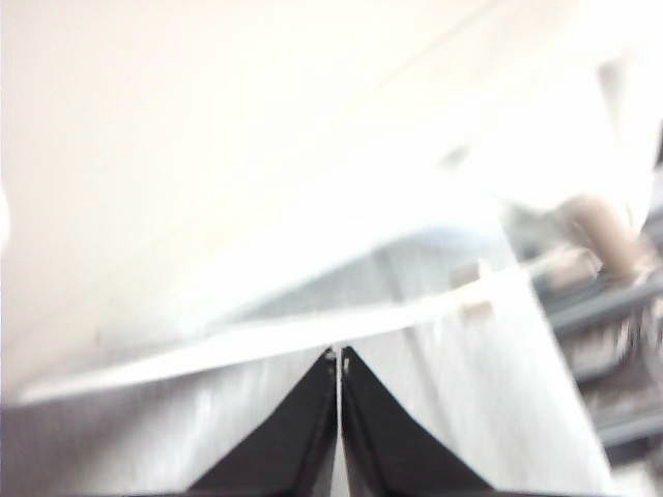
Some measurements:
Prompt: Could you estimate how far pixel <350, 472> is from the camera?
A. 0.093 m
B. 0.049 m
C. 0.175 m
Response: A. 0.093 m

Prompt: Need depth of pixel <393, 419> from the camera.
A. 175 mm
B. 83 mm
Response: B. 83 mm

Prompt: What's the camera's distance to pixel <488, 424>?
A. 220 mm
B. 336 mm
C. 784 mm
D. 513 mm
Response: D. 513 mm

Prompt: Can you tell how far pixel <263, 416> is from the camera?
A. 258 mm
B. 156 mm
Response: A. 258 mm

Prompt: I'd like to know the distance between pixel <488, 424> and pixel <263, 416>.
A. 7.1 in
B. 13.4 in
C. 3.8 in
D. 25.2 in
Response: B. 13.4 in

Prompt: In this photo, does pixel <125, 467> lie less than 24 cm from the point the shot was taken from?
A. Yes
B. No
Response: A. Yes

